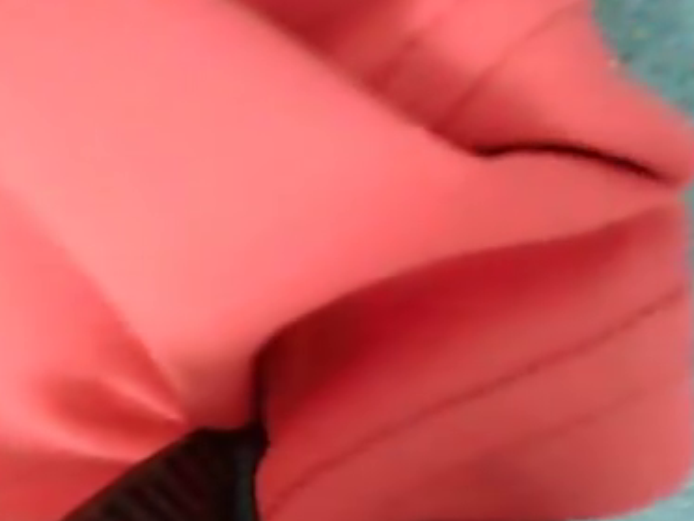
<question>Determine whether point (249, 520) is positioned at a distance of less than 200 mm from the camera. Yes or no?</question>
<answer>Yes.</answer>
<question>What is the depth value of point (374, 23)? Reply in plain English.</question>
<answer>Around 92 mm.</answer>
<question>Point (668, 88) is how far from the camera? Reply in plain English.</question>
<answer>92 mm, roughly.</answer>
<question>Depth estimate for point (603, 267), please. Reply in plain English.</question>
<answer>Its depth is about 95 mm.</answer>
